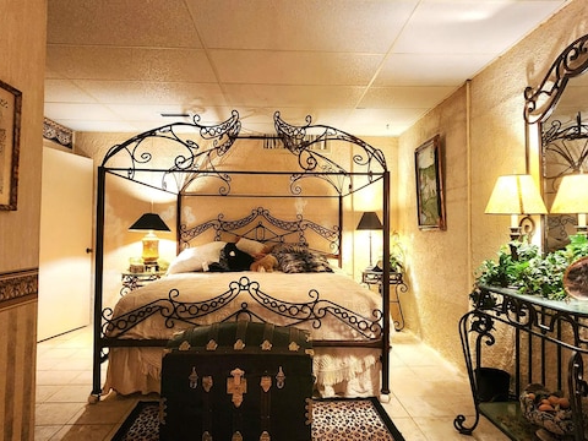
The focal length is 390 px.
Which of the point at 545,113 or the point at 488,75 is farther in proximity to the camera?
the point at 488,75

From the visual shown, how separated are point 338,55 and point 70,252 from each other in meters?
4.03

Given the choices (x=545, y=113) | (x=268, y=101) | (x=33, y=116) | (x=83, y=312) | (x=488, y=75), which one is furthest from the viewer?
(x=83, y=312)

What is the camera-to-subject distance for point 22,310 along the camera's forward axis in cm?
180

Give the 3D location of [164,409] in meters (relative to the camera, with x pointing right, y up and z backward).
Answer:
(-0.71, -1.05, -2.17)

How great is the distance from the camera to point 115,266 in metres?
5.33

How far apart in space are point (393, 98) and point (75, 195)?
13.3ft

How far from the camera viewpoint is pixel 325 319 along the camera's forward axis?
2.99 metres

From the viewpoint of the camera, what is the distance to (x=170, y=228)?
5347mm

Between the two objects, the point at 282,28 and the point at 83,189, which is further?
the point at 83,189

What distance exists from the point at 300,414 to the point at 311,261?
94.8 inches

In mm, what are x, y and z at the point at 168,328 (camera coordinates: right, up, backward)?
(-943, -815, -2942)

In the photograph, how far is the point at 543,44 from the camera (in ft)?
8.41

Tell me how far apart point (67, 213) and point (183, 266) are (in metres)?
1.71

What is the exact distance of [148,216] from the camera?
194 inches

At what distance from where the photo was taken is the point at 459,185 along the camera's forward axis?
3709 millimetres

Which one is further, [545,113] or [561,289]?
[545,113]

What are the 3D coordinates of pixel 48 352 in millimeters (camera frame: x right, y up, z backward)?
(-2553, -1370, -4079)

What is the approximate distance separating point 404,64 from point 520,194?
1.47m

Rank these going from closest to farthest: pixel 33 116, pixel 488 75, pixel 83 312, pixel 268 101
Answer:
pixel 33 116
pixel 488 75
pixel 268 101
pixel 83 312

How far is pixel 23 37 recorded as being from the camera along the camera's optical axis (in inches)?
69.7

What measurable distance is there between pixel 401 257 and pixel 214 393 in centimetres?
375

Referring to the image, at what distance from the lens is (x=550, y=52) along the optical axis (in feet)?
8.18
